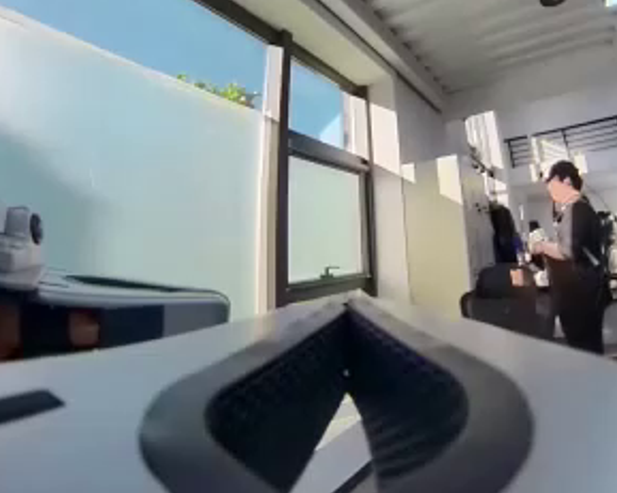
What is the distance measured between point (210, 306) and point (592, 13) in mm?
2953

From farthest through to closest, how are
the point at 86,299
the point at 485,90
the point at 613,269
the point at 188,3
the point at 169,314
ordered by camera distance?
1. the point at 485,90
2. the point at 613,269
3. the point at 188,3
4. the point at 169,314
5. the point at 86,299

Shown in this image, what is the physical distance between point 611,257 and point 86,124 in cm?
264.0

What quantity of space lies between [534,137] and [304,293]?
6327mm

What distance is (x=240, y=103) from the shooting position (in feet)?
5.047

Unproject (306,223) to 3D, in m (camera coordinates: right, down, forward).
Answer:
(-0.013, -0.131, 1.880)

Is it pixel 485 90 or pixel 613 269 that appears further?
pixel 485 90

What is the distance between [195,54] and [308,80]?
85.2 centimetres

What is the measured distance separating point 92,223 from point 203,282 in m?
0.523

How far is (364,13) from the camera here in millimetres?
1624

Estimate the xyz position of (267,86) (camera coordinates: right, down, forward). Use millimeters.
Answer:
(-246, -862, 1630)

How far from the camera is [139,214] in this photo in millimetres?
1223

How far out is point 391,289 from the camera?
2223 mm

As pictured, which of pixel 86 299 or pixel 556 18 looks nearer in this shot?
pixel 86 299

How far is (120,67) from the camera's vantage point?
1079 mm

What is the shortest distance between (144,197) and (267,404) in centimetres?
132.2

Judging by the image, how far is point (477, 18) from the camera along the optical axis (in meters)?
1.678

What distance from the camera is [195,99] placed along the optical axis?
4.404ft

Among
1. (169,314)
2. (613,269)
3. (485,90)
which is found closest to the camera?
(169,314)

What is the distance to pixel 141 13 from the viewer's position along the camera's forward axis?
3.618 feet

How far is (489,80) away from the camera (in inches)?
100.84

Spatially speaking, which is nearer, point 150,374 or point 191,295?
point 150,374

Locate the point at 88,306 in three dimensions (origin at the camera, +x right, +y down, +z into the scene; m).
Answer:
(-0.108, 0.035, 0.154)
